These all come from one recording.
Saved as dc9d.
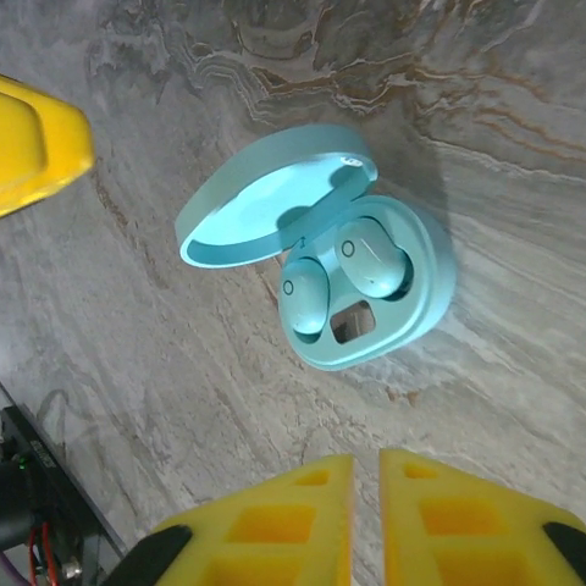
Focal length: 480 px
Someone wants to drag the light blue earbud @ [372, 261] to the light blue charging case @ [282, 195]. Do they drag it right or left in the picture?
Left

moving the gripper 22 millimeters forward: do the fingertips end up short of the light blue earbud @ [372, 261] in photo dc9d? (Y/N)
Y

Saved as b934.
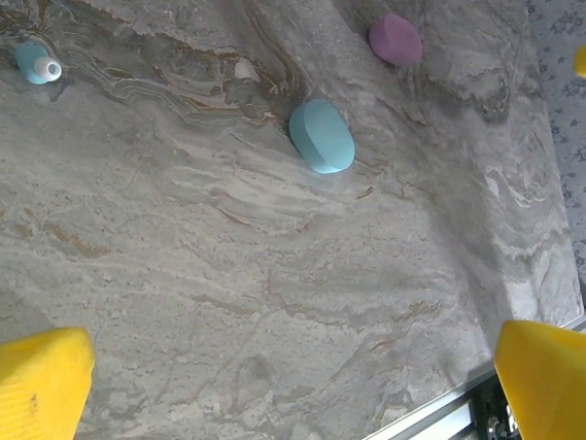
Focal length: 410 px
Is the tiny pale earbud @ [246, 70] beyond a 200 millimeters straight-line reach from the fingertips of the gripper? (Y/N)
Y

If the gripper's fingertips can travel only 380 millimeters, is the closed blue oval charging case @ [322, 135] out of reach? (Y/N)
N

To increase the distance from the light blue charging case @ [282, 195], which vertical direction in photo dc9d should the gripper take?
Down

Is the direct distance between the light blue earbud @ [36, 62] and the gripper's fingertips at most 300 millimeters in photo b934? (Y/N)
Y

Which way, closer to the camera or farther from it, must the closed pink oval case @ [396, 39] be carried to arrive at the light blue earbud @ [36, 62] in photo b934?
Closer

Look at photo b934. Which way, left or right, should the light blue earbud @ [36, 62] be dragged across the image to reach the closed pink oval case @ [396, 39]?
Right

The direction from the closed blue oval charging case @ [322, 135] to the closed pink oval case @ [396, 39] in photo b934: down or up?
Up

